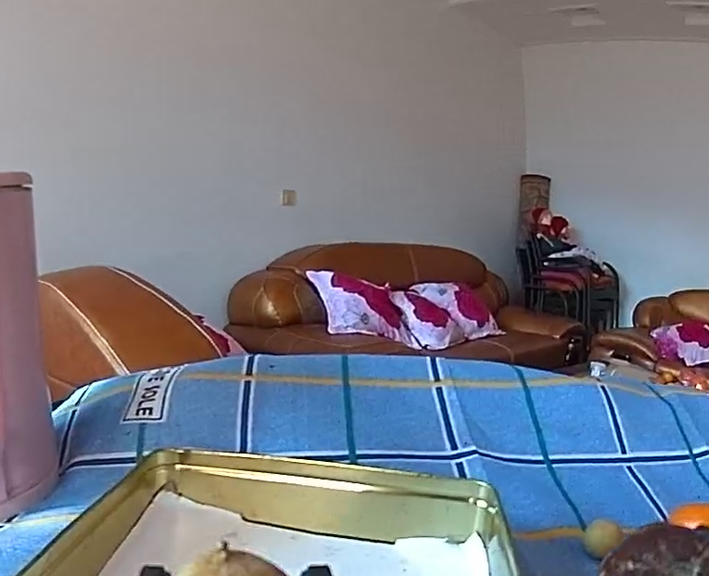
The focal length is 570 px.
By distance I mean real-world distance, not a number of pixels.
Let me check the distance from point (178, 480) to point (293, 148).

Approx. 2.86 m.

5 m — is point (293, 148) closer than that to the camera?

Yes.

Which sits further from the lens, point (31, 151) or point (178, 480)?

Point (31, 151).

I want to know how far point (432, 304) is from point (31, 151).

Approx. 2.01 m.

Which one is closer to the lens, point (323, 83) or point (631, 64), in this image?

Point (323, 83).

